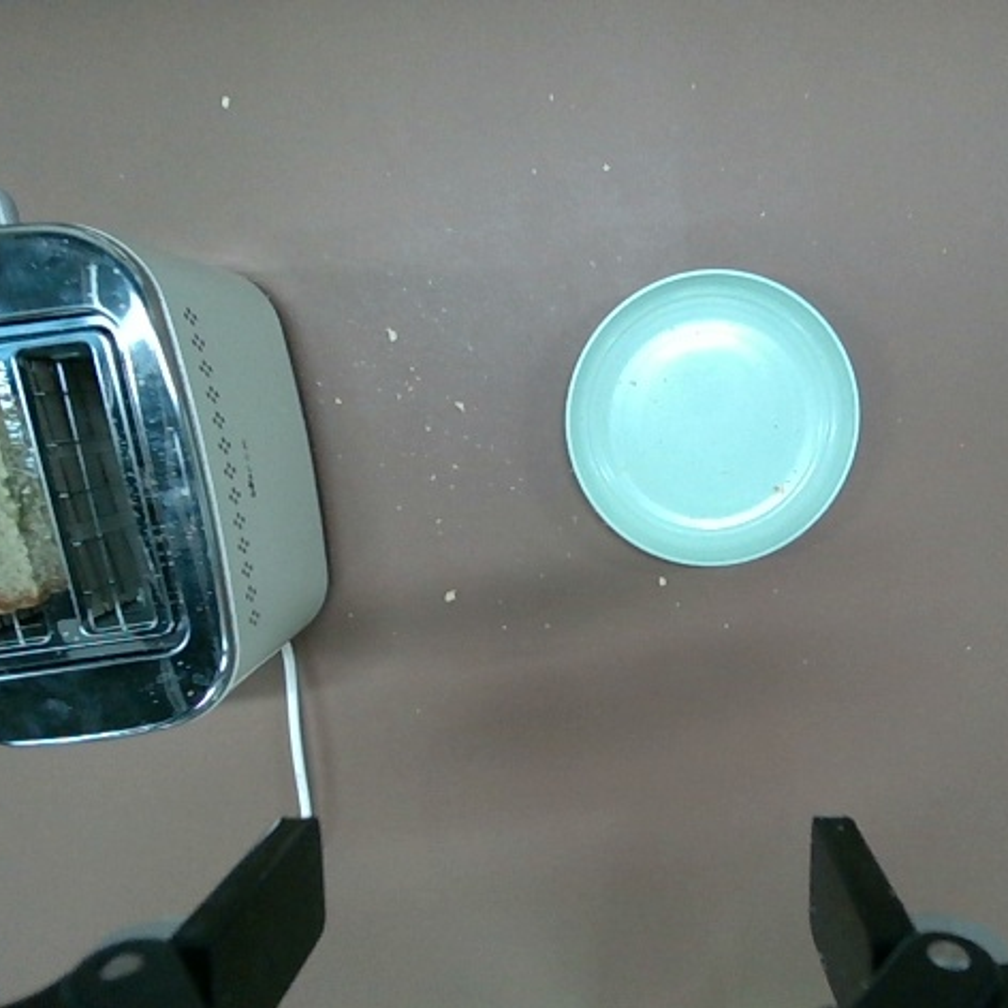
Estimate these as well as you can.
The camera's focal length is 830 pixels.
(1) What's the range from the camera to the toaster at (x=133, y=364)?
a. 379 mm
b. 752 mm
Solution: a
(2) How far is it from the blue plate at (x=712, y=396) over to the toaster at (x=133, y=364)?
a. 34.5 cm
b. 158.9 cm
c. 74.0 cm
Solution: a
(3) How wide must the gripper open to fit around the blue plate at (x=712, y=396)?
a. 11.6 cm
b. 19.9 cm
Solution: b
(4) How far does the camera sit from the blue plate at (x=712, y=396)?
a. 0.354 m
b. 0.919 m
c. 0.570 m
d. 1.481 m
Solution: c
